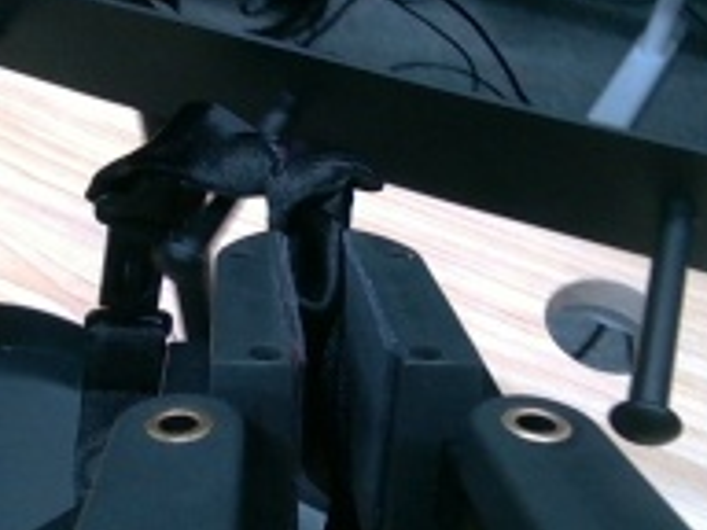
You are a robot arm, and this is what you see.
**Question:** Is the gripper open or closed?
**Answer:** The gripper is partly open, with black material between its jaws.

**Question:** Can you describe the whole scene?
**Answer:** Two dark gripper jaws reach up from the bottom of the view, with a black strap-like item between and beside them. A wide dark bar crosses the top, with a dark rod with a rounded end near the right side. Pale wood-grain shows behind, and some thin dark cables are visible beyond the bar.

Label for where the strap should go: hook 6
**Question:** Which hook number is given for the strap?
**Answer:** The strap should go on hook 6.

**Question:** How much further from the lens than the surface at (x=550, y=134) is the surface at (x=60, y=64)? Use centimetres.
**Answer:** 2.8 centimetres

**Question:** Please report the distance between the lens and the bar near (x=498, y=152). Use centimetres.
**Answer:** 13.6 centimetres

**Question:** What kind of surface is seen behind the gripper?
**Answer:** A pale wood-grain surface

